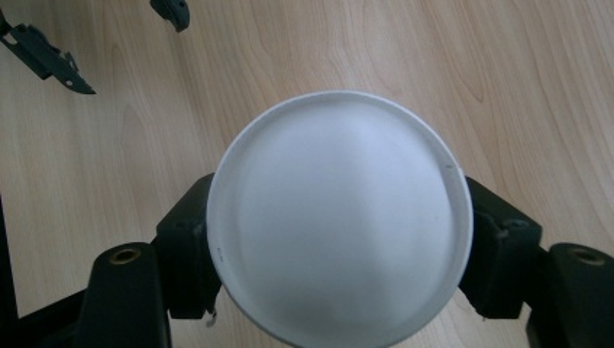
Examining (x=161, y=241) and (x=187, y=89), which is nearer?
(x=161, y=241)

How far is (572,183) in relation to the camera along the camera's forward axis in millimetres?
240

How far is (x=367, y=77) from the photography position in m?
0.260

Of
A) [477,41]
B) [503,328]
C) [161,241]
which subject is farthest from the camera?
[477,41]

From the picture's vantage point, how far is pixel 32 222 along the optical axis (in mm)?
266

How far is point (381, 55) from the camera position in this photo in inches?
10.28

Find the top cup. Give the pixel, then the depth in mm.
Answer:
(341,218), 73 mm

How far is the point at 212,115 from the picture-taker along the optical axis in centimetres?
26.5

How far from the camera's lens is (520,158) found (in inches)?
9.62

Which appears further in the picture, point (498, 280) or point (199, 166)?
point (199, 166)

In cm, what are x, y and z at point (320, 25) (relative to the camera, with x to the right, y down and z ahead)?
(1.2, -12.6, 26.7)

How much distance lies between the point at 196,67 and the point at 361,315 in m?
0.259

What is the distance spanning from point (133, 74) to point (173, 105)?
0.153 ft

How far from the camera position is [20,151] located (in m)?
0.273

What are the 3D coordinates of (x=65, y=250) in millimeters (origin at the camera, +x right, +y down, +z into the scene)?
(-201, 64, 261)

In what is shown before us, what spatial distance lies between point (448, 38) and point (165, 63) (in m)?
0.241

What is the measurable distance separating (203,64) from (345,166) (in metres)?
0.238

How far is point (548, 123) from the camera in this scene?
0.246m
